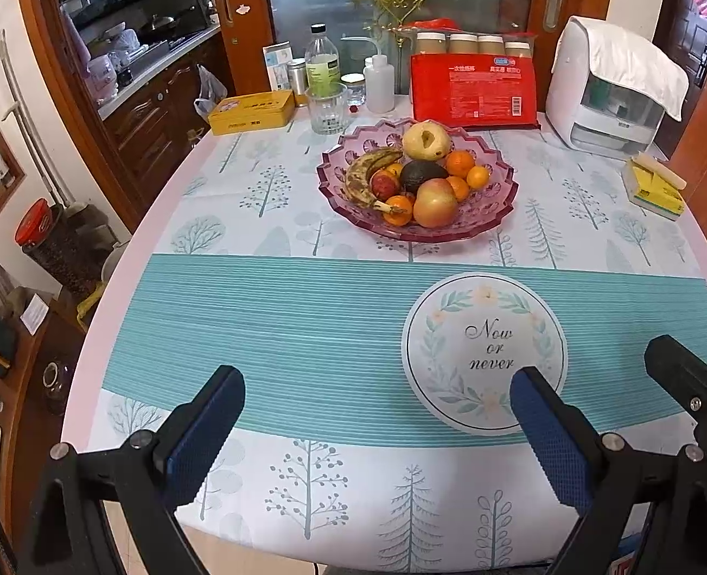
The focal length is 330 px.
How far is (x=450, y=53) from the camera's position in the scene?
48.3 cm

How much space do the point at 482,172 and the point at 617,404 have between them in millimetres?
366

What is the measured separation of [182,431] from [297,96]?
77.5 centimetres

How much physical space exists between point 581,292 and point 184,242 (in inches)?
23.51

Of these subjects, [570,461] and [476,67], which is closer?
[570,461]

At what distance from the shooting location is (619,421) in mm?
281

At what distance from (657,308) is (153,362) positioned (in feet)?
2.385

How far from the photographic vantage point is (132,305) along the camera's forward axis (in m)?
0.422

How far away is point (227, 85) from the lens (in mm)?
1750

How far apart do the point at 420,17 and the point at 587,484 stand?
0.827 meters

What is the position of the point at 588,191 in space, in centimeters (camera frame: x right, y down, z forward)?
(43.6, -17.6, 49.2)

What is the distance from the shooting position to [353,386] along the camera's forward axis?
1.135 ft

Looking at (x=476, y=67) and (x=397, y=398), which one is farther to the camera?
(x=476, y=67)

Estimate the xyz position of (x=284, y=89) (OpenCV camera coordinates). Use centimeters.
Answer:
(-16.5, -45.1, 66.1)

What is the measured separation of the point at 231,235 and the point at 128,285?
19.2 centimetres

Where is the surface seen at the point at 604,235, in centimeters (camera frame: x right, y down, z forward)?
(41.3, -8.3, 43.3)

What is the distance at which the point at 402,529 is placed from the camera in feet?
0.848

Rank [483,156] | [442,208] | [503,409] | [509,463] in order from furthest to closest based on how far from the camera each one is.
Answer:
1. [483,156]
2. [442,208]
3. [503,409]
4. [509,463]

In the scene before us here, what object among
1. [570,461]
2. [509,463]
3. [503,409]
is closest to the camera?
[570,461]

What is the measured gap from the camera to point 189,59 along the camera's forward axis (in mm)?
1377

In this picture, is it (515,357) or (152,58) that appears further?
(152,58)

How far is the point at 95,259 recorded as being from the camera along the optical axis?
47.11 inches

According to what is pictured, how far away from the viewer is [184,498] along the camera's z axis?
0.068m
